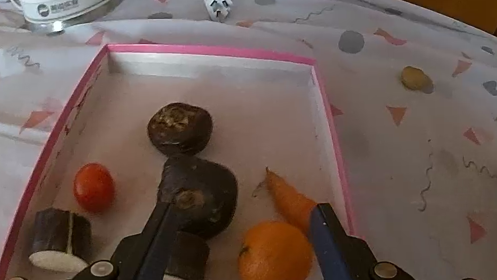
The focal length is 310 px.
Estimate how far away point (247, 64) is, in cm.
25.7
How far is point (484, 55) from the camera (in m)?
0.382
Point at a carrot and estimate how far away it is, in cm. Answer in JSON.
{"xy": [289, 200], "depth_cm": 17.9}
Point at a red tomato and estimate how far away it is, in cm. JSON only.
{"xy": [93, 186], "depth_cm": 16.0}
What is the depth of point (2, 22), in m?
0.333
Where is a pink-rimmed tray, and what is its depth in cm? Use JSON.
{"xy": [212, 50], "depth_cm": 25.5}
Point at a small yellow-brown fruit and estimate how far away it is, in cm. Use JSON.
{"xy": [415, 79], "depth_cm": 29.6}
